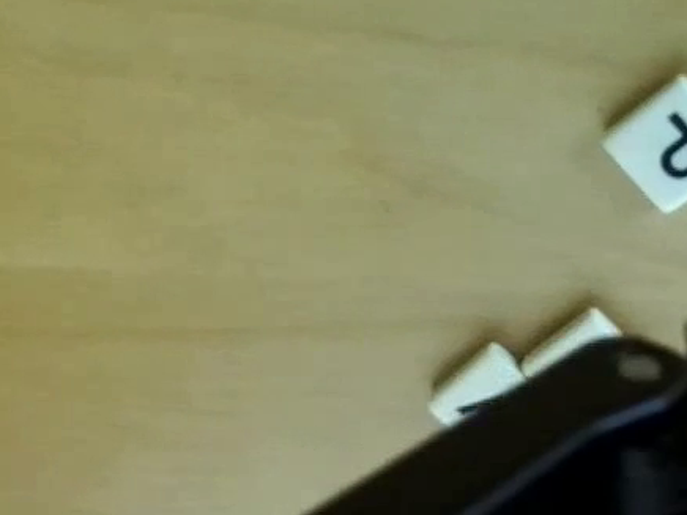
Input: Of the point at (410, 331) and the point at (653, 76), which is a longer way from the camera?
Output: The point at (410, 331), I'd say.
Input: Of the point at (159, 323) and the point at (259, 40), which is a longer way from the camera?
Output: The point at (159, 323), I'd say.
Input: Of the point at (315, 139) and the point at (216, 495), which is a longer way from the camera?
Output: The point at (216, 495), I'd say.
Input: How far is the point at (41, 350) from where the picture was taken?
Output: 243 millimetres from the camera.
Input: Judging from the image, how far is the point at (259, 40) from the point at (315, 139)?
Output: I'd say 20 millimetres.
